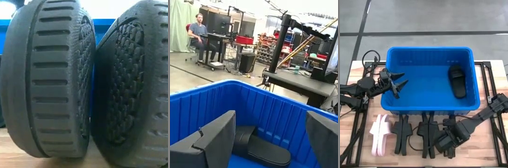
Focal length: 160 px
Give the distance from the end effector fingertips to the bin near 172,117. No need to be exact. Measured at the fingertips, my distance to the bin near 172,117 is 13 inches.
